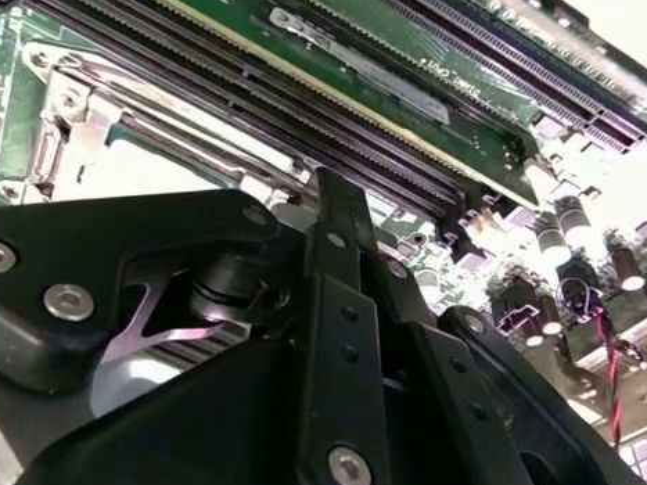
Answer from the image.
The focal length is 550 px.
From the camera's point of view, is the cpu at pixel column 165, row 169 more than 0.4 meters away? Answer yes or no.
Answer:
No.
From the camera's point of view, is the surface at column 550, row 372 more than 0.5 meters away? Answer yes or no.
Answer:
No.
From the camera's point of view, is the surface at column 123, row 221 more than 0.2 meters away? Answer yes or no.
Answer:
No.
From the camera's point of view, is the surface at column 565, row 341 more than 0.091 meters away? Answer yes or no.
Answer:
Yes.
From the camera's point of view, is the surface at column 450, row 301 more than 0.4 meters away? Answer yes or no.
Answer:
No.
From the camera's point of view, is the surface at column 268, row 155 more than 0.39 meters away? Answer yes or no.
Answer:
No.
